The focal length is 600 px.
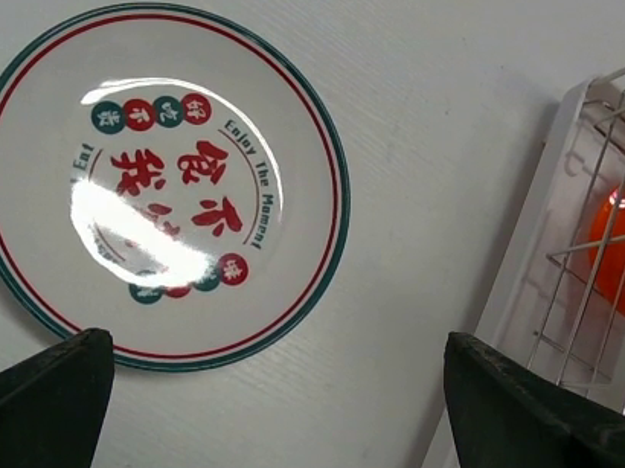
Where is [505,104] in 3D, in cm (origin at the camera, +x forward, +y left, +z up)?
(45.5, -14.3, 9.6)

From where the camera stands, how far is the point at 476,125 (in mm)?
441

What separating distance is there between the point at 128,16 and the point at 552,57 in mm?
328

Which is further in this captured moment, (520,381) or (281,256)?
(281,256)

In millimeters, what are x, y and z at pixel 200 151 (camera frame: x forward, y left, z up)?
(344, 64, 47)

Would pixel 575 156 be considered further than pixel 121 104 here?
Yes

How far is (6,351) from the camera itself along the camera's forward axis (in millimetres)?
295

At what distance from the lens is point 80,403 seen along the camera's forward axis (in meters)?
0.124

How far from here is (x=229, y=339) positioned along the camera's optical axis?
1.057 feet

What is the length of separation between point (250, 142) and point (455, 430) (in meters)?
0.251

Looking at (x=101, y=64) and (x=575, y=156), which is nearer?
(x=101, y=64)

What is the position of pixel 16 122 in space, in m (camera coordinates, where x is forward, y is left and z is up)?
(0.302, 0.150, 0.056)

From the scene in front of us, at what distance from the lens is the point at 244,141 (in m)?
0.355

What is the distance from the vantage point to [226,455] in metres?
0.330

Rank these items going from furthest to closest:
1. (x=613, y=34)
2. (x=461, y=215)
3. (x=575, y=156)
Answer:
(x=613, y=34) > (x=575, y=156) > (x=461, y=215)

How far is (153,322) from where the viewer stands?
12.33 inches

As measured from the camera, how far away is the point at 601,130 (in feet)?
1.405

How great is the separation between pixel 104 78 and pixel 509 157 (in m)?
0.286

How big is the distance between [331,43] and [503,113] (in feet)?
0.469

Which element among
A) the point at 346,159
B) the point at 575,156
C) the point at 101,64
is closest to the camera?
the point at 101,64

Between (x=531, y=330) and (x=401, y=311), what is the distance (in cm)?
9.4

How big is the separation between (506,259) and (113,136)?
0.853 feet

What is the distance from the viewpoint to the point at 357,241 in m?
0.386
